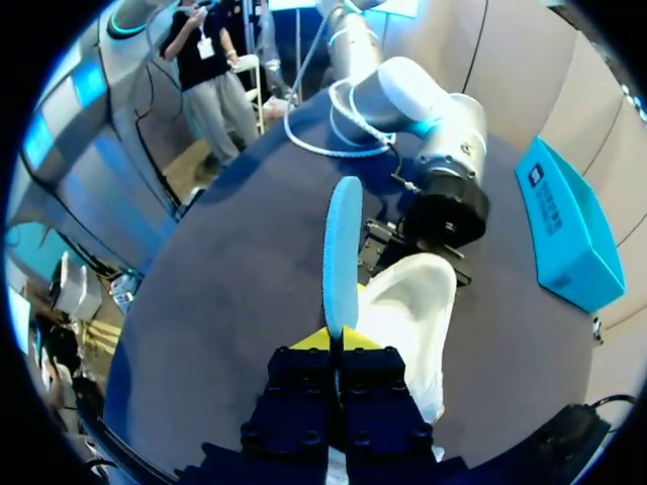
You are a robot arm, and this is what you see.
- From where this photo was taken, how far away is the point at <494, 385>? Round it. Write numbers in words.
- Nineteen centimetres.
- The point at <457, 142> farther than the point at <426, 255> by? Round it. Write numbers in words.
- Six centimetres.
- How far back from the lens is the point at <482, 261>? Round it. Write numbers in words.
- Twenty-eight centimetres.
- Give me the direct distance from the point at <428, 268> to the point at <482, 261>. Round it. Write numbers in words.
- Twenty-one centimetres.
